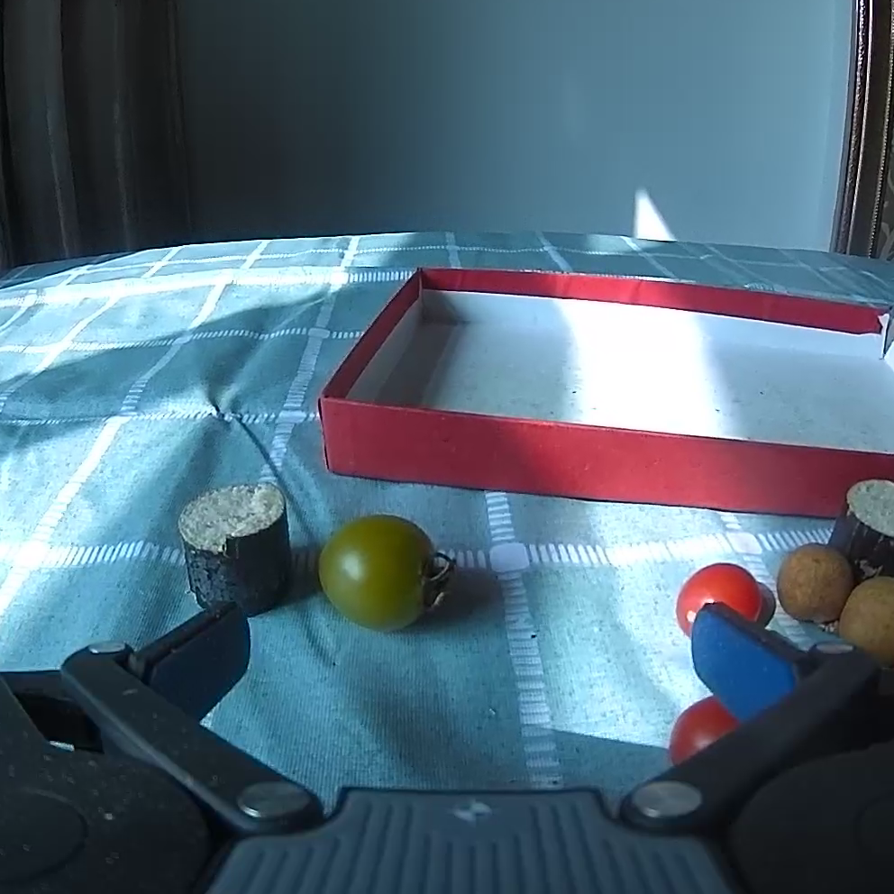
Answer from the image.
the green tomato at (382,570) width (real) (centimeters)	3.3
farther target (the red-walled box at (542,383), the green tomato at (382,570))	red-walled box
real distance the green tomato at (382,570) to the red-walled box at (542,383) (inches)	7.0
